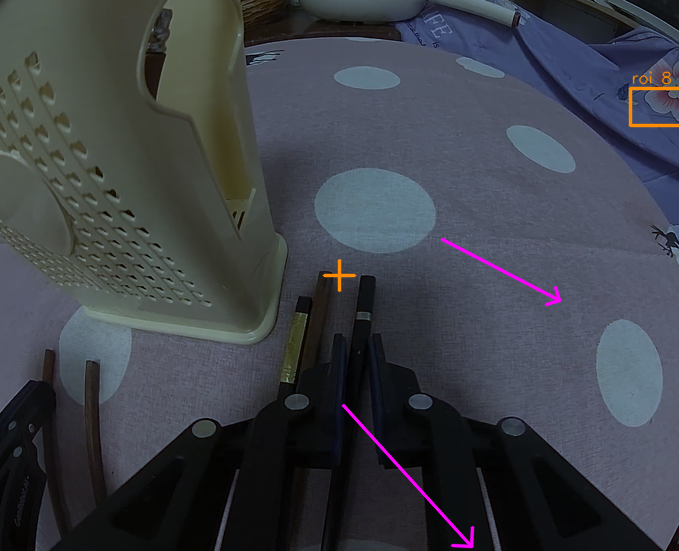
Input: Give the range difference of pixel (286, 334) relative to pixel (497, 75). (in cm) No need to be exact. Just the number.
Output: -17
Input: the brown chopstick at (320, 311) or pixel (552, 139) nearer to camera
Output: brown chopstick at (320, 311)
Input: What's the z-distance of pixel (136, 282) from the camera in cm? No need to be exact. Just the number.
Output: 9
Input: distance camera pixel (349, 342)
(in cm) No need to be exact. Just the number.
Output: 13
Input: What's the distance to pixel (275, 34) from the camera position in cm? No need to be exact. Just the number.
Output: 42
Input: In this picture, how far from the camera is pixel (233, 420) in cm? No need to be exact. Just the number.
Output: 12
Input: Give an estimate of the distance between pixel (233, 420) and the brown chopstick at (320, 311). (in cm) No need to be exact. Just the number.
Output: 6
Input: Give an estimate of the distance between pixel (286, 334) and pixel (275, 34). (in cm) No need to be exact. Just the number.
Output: 56
